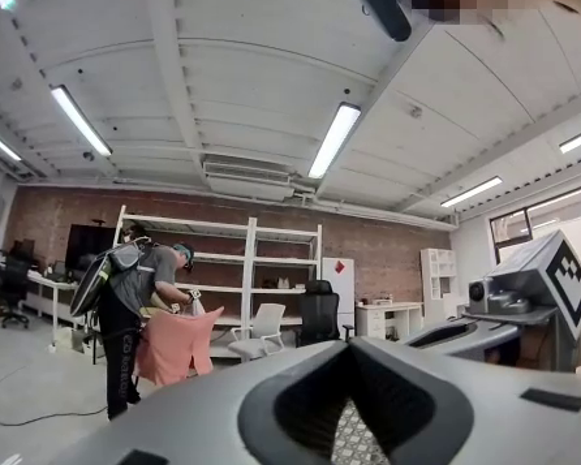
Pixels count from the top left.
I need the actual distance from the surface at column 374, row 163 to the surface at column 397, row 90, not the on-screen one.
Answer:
roughly 128 centimeters
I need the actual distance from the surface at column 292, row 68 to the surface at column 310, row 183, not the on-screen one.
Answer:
roughly 196 centimeters
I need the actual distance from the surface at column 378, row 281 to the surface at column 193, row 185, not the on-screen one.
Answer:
roughly 386 centimeters
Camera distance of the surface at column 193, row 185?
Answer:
roughly 345 centimeters
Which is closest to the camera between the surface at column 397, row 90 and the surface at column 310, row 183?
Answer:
the surface at column 397, row 90
